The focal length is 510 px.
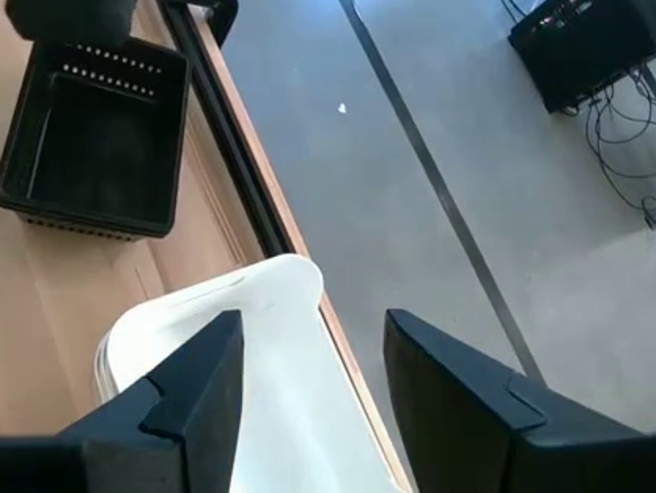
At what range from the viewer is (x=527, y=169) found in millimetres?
2440

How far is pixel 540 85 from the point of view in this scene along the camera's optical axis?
9.089 ft

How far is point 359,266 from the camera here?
5.573ft

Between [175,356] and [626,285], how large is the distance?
9.354 feet

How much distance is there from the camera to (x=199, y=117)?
0.462 m

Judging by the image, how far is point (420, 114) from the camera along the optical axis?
7.064 ft

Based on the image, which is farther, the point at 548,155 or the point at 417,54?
the point at 548,155

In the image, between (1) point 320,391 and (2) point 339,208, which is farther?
(2) point 339,208

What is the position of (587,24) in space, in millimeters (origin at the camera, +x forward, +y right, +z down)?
(2532, 1202, -1038)

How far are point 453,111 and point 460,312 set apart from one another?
0.910 metres

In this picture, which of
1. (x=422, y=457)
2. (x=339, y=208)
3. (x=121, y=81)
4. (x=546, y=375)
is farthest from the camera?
(x=546, y=375)

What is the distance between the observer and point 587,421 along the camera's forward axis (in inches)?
2.62

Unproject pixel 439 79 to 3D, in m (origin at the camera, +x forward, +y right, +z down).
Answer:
(2.313, 0.481, -0.730)

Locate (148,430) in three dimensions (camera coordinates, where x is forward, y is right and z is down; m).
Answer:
(0.057, -0.021, 0.021)

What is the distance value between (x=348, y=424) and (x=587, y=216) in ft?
8.365

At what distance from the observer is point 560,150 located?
2646mm

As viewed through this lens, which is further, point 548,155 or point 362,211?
point 548,155

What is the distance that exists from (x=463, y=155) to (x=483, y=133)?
0.221 m

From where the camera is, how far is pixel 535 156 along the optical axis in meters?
2.509

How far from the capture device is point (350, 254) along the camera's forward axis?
169.2 cm

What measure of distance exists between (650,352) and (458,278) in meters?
1.169

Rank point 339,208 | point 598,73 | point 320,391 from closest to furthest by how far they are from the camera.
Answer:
point 320,391 → point 339,208 → point 598,73

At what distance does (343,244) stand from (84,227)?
136.3cm
